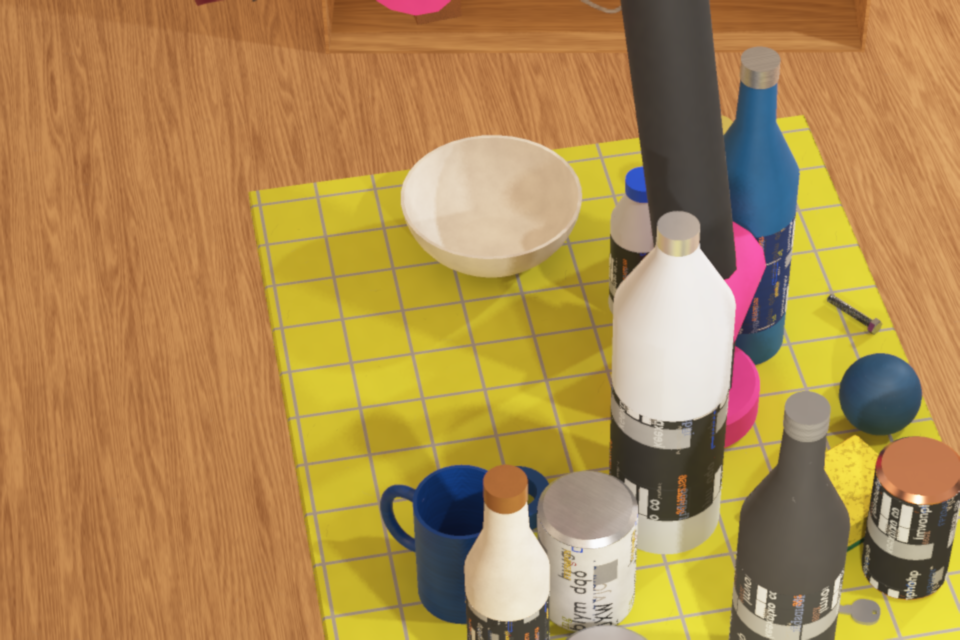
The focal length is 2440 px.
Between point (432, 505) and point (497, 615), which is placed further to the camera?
point (432, 505)

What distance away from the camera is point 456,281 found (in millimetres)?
2113

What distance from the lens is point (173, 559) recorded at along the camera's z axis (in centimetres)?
300.5

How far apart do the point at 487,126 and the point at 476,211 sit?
1.404 m

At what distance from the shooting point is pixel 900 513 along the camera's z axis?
1.790 m

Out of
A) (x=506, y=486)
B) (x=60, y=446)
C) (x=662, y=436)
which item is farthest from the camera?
(x=60, y=446)

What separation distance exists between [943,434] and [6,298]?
127.1 centimetres

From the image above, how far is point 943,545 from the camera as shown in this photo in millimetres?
1820

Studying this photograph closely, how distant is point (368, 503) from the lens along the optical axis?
194.0 centimetres

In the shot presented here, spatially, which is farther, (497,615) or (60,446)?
(60,446)

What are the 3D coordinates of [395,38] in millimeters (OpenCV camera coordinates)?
(-128, -427, 3695)

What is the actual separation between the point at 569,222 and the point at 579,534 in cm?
38.8

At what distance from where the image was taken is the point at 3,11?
3.768 m

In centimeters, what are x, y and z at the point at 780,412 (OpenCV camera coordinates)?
(24.7, 7.6, 199.9)

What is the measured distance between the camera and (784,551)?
1652 mm

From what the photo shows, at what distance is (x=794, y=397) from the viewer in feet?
5.262

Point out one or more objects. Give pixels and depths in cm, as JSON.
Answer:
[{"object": "bowl", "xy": [491, 204], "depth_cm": 217.0}, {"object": "bottle", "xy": [792, 537], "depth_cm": 164.6}]

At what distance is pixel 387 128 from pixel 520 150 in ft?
4.651
